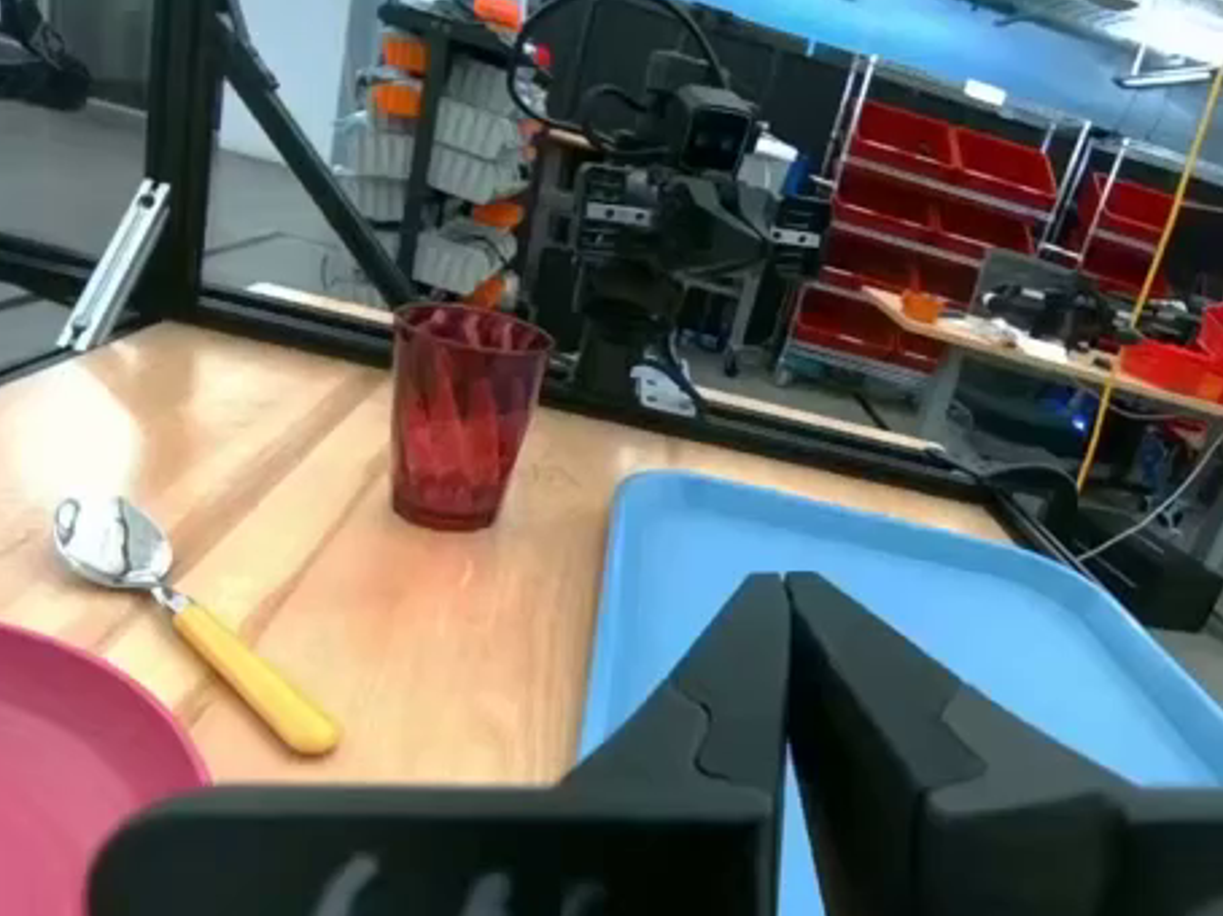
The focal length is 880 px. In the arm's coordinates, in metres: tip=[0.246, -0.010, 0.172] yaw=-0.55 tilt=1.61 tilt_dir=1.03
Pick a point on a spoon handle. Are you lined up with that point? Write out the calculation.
Spoon handle: pixel (297, 720)
Going straight down, the gripper lands: below the picture
Error right in the picture ≈ -0.115 m
Error up in the picture ≈ 0.172 m
Picture right, in the arm's axes = (cos(yaw), sin(yaw)) = (cos(-0.55), sin(-0.55)) = (0.853, -0.523)
Picture up, in the arm's axes = (-sin(yaw), cos(yaw)) = (0.523, 0.853)
Move = error right * picture right + error up * picture up = -0.115 * (0.853, -0.523) + 0.172 * (0.523, 0.853) = (-0.008, 0.207) m
New position = tip + move = (0.246, -0.010) + (-0.008, 0.207) = (0.238, 0.197) m
Length of the move = sqrt((-0.008)^2 + 0.207^2) = 0.207 m
Lined up (within 0.02 m)? 0.207 >= 0.02, so no
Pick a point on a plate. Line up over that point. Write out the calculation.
Plate: pixel (4, 744)
Going straight down, the gripper lands: below the picture
Error right in the picture ≈ -0.192 m
Error up in the picture ≈ 0.135 m
Picture right, in the arm's axes = (cos(yaw), sin(yaw)) = (cos(-0.55), sin(-0.55)) = (0.853, -0.523)
Picture up, in the arm's axes = (-sin(yaw), cos(yaw)) = (0.523, 0.853)
Move = error right * picture right + error up * picture up = -0.192 * (0.853, -0.523) + 0.135 * (0.523, 0.853) = (-0.093, 0.216) m
New position = tip + move = (0.246, -0.010) + (-0.093, 0.216) = (0.153, 0.206) m
Length of the move = sqrt((-0.093)^2 + 0.216^2) = 0.235 m
Lined up already (within 0.02 m)? 0.235 >= 0.02, so no
